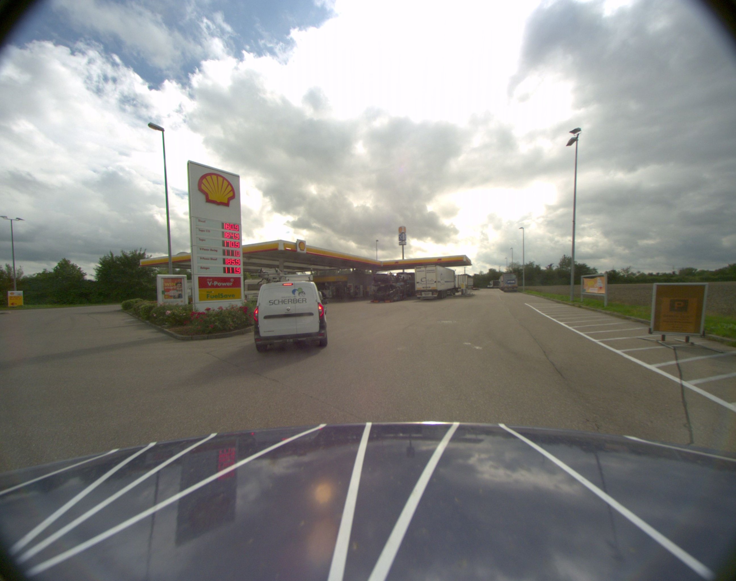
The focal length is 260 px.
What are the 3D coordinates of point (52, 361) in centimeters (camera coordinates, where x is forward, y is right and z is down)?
(692, -850, 182)

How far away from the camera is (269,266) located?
38.4m

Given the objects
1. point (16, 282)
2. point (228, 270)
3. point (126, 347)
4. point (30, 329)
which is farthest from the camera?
point (16, 282)

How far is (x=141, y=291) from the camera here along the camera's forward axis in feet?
155

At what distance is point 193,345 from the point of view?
8.85 meters

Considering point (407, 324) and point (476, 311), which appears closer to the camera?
point (407, 324)

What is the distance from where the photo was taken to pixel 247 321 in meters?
10.5

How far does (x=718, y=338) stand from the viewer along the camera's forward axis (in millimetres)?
6635

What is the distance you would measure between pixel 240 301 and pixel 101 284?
51.3 m

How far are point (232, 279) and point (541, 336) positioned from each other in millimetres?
12432

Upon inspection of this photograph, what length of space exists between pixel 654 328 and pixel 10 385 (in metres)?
14.1

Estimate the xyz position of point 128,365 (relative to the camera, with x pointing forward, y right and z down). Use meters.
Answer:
(6.37, -5.94, 1.77)

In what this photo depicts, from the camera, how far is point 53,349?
8533 mm

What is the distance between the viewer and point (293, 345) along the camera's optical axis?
6.14m

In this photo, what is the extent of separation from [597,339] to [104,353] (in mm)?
14660

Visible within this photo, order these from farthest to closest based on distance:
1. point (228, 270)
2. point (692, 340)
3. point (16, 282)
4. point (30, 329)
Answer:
point (16, 282)
point (30, 329)
point (228, 270)
point (692, 340)

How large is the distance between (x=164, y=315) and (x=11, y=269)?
50.3 metres

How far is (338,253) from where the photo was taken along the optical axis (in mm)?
29579

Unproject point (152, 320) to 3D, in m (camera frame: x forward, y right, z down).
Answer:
(14.21, -11.95, 1.49)

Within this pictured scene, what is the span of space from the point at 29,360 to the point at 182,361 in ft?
14.9

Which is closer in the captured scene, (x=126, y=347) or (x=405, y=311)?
(x=126, y=347)

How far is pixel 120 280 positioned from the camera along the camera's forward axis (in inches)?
1766
